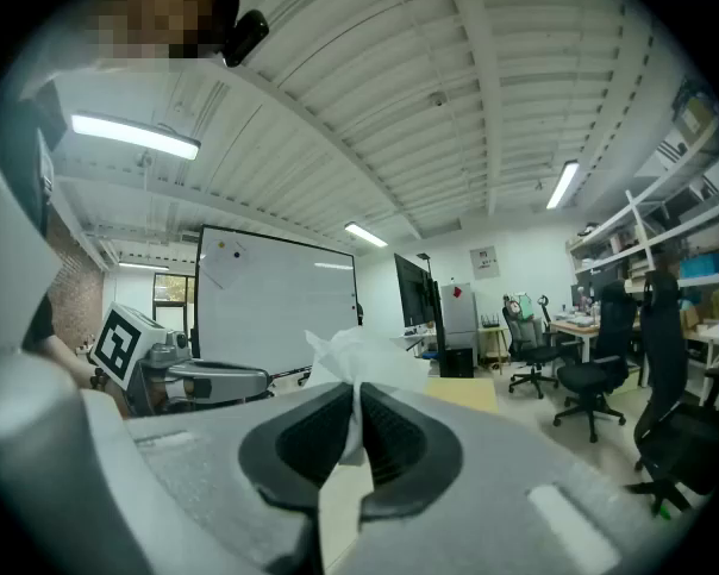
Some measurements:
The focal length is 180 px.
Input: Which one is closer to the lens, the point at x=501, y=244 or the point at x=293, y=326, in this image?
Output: the point at x=293, y=326
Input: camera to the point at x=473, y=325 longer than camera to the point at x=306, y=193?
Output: yep
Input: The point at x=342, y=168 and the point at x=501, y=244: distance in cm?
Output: 300 cm
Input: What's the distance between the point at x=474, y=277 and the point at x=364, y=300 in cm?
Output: 247 cm
